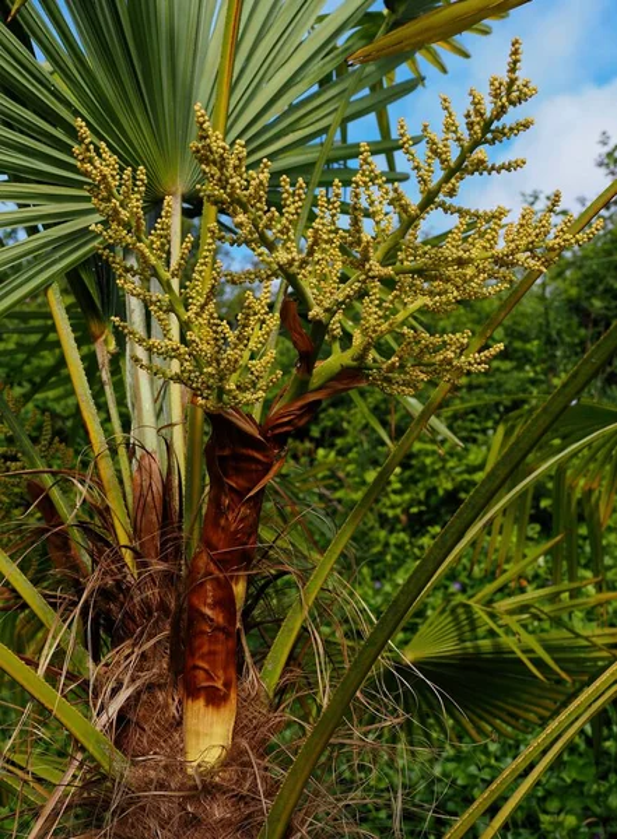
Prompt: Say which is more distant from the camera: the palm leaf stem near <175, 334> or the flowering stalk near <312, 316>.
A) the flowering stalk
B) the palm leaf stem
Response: B

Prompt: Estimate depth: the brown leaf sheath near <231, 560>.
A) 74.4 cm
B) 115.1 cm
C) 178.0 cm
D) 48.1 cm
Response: B

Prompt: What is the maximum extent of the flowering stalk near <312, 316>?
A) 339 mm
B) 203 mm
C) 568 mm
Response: C

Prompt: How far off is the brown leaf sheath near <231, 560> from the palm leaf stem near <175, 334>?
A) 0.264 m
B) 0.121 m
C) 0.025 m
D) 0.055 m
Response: A

